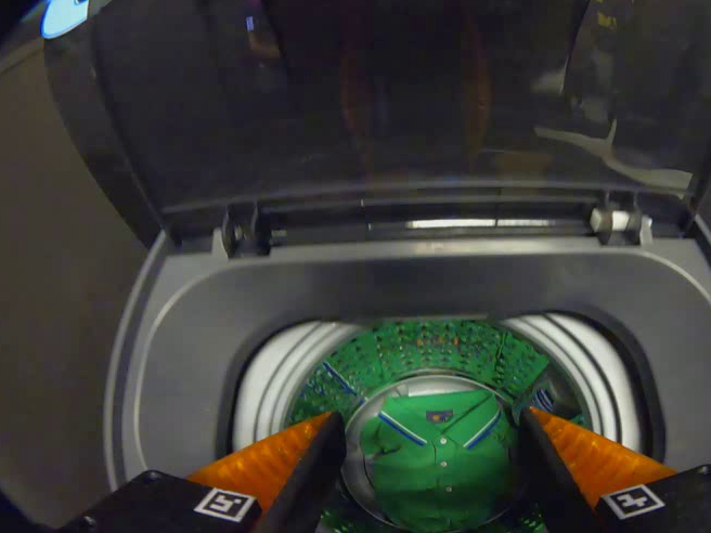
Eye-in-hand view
How far is the surface at <334, 304> from where the picture was taken in inches?
Answer:
8.9 inches
Is the surface at <341, 268> nearer the camera than the surface at <284, 131> is? (yes/no)
Answer:
No
For this image, determine the depth of the surface at <227, 126>. Measure in inches.
Answer:
6.6 inches
